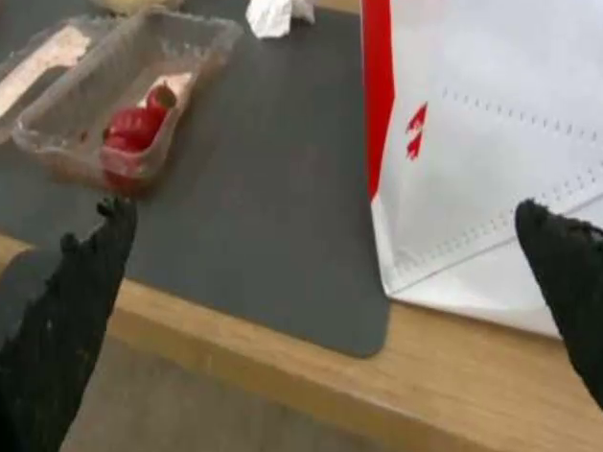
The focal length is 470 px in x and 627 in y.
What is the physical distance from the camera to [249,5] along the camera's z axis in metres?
0.522

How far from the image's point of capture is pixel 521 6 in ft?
0.655

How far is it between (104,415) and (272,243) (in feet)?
3.034

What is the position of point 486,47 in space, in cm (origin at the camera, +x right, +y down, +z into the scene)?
(8.3, -6.0, 21.0)

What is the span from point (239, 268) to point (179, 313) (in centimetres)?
4.2

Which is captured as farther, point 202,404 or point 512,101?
point 202,404

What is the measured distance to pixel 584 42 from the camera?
0.196m

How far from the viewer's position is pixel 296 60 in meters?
0.471

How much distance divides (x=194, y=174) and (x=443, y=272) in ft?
0.601

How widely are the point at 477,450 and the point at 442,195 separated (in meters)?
0.097

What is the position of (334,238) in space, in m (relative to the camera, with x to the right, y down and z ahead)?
(0.021, 0.006, 0.310)

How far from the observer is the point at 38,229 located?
0.294 metres

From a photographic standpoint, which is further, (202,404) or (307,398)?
(202,404)

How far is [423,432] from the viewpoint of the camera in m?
0.240

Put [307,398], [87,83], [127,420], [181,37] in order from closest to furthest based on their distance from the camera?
[307,398] < [87,83] < [181,37] < [127,420]

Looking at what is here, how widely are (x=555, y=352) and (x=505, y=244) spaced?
66mm

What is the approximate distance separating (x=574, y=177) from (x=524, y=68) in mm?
46

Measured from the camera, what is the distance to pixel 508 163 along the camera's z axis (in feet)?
0.736

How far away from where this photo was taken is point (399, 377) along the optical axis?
0.818 ft

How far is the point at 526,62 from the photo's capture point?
0.677 ft

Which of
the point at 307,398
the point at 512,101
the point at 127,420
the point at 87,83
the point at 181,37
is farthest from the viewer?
the point at 127,420

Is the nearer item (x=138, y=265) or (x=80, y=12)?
(x=138, y=265)

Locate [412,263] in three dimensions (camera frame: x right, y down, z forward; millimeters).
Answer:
(63, 16, 266)
